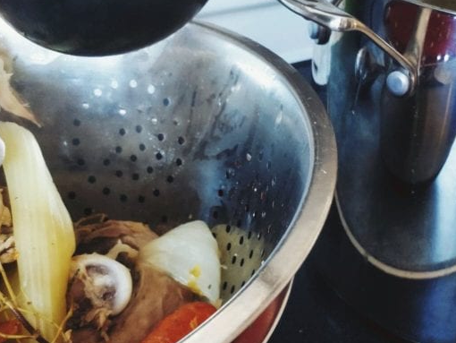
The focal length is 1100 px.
depth at the carrot chunk seen at column 173, row 329: 51.3 centimeters
